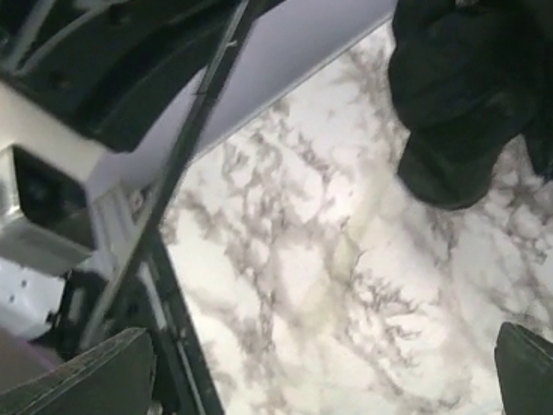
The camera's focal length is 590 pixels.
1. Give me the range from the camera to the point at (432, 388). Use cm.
Depth: 52 cm.
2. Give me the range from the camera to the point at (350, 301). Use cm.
Depth: 61 cm.
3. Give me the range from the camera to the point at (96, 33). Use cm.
Depth: 22 cm.
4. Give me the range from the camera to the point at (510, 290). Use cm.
Depth: 53 cm.
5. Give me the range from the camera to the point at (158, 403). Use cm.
Depth: 66 cm.
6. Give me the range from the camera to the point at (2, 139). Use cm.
Depth: 24 cm.
